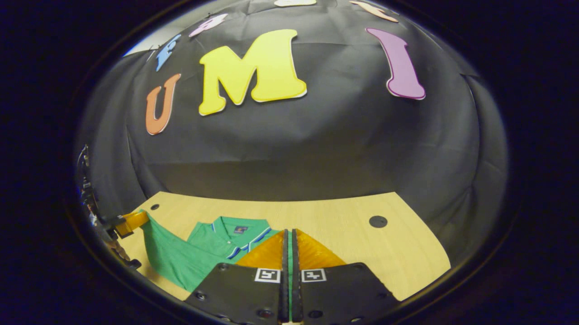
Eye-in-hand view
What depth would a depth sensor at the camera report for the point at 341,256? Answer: Roughly 242 millimeters from the viewpoint.
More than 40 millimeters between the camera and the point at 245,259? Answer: yes
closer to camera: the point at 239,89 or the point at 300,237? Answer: It looks like the point at 300,237 is nearer.
